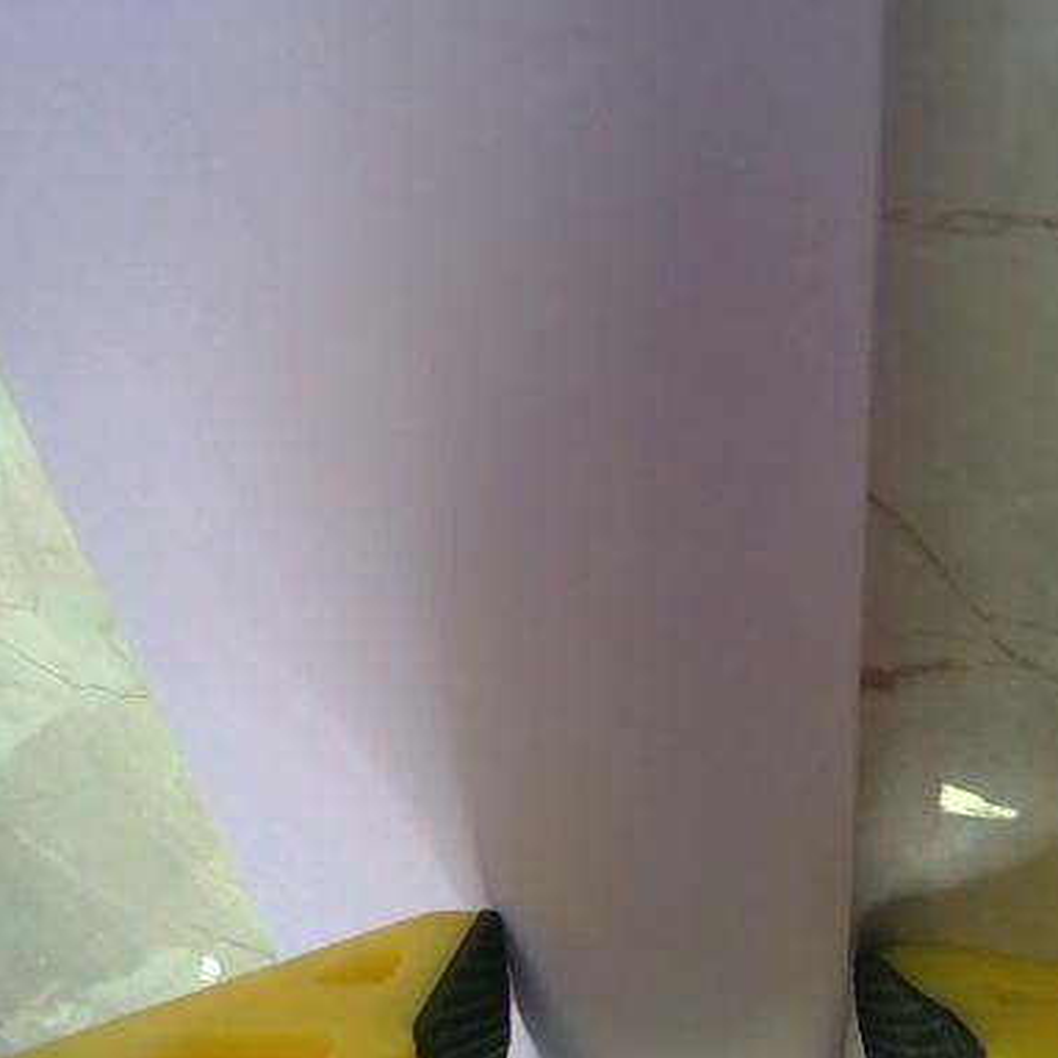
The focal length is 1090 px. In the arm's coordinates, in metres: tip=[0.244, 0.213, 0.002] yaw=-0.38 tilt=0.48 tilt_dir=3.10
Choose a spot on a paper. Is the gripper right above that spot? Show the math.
Paper: pixel (408, 239)
Going straight down, the gripper lands at: (705, 965)
Offset right in the image ≈ -0.020 m
Offset up in the image ≈ 0.061 m
Image right, in the arm's axes = (cos(yaw), sin(yaw)) = (cos(-0.38), sin(-0.38)) = (0.929, -0.371)
Image up, in the arm's axes = (-sin(yaw), cos(yaw)) = (0.371, 0.929)
Move = offset right · image right + offset up · image up = -0.020 · (0.929, -0.371) + 0.061 · (0.371, 0.929) = (0.004, 0.064) m
Target = tip + move = (0.244, 0.213) + (0.004, 0.064) = (0.248, 0.277) m
Distance to move = √(0.004² + 0.064²) = 0.064 m
Lined up (within 0.02 m)? 0.064 ≥ 0.02, so no
